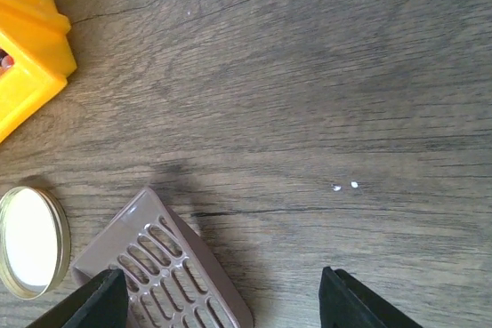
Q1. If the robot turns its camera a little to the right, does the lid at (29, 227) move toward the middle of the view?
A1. no

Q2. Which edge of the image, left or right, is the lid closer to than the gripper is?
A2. left

